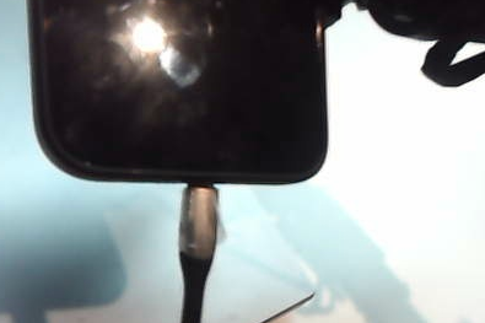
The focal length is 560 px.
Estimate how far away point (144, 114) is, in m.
0.137
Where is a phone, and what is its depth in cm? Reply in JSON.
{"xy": [178, 54], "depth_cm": 14.2}
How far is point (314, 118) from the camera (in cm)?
16.3
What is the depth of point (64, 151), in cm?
12.7
